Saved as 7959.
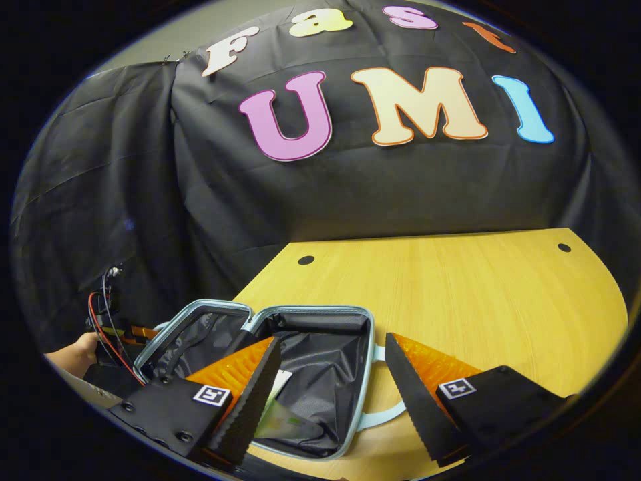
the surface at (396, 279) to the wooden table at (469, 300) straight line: 20.1 cm
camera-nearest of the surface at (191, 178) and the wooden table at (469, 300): The wooden table at (469, 300)
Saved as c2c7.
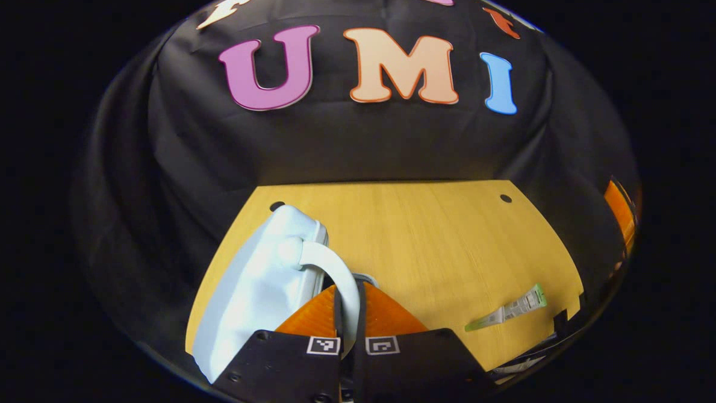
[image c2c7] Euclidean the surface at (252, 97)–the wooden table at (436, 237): 71.1 cm
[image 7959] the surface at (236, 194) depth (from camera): 75.5 cm
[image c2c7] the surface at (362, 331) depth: 7.3 cm
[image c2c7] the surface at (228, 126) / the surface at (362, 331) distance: 71.0 cm
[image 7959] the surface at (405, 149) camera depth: 53.9 cm
